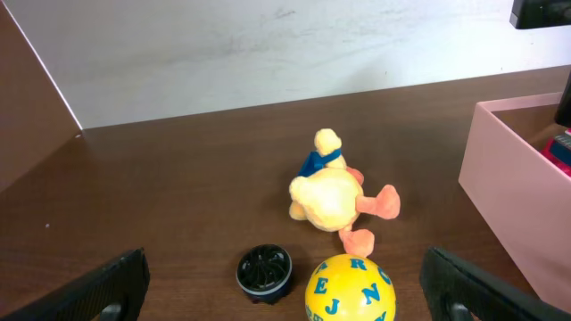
Getting the TCP in line with the yellow lettered ball @ (350, 291) takes 0.046 meters right and 0.102 meters down.
